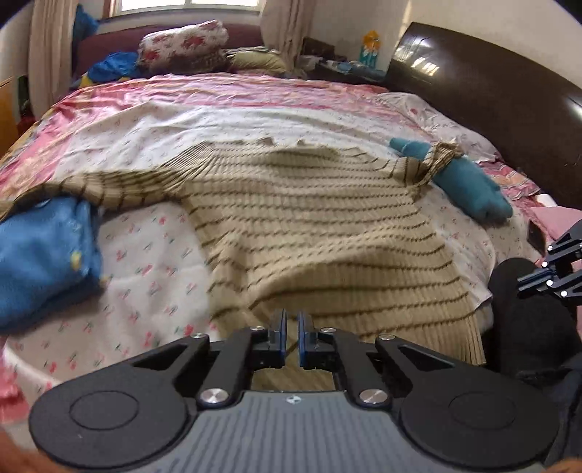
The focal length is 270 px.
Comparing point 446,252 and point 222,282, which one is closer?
point 222,282

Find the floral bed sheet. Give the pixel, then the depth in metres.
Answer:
[153,277], 0.260 metres

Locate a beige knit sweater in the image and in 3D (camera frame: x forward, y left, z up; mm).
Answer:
[320, 226], at (369, -38, 35)

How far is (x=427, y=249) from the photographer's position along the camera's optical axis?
1.215ft

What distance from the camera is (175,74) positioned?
4.397ft

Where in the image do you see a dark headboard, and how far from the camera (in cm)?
(491,91), 91.1 cm

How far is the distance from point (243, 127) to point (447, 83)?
131.3 centimetres

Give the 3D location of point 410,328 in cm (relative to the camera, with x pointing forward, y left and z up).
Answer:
(27.7, -13.3, -8.6)

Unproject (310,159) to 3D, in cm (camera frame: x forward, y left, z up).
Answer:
(46.9, -3.2, 16.7)

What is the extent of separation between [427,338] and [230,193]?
313 mm

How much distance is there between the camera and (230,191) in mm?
364

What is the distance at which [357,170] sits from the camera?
1.635 feet

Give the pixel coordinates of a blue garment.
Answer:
(44, 251)

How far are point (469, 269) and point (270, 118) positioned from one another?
0.598m

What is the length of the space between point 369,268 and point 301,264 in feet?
0.284

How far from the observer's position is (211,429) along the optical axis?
4.7 centimetres

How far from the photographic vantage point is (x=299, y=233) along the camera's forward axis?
13.70 inches

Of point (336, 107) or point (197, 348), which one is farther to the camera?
point (336, 107)

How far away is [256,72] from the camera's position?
1.539 meters

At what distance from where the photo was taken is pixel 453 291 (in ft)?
1.042

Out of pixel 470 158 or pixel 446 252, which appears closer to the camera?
pixel 446 252
